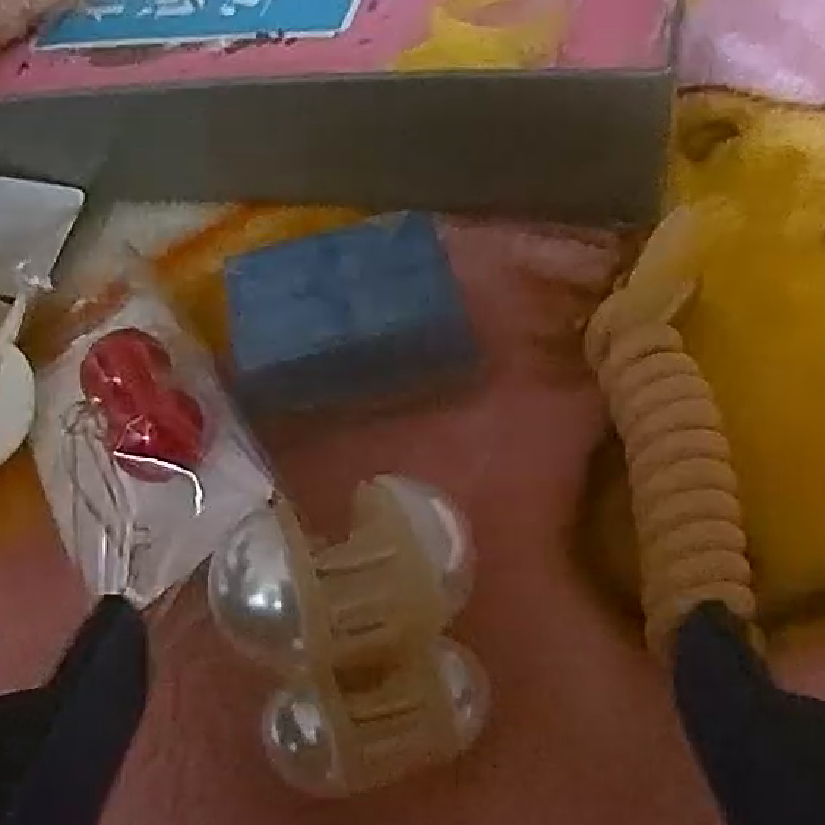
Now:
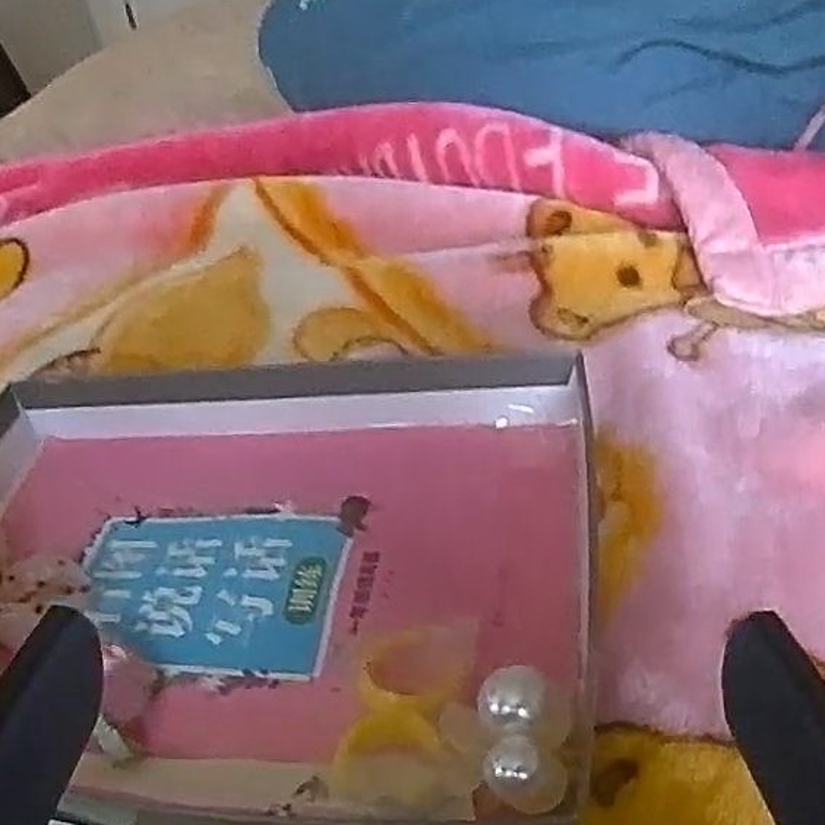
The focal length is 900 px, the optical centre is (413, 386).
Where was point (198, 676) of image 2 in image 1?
[204, 43]
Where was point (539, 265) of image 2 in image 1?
out of view
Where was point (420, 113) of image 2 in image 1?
out of view
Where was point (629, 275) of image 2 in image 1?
out of view
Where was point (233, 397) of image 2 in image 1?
out of view
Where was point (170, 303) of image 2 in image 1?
out of view
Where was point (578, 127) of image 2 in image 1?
out of view
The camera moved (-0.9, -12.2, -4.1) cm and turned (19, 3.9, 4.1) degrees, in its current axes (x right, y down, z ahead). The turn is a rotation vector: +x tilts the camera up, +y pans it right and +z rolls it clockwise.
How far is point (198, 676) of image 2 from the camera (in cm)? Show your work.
In image 1: (204, 43)
Lens distortion: too large to triangulate
Depth ≈ 32.3 cm
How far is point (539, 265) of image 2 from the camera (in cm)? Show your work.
In image 1: out of view, so can't triangulate
Depth ≈ 49.7 cm
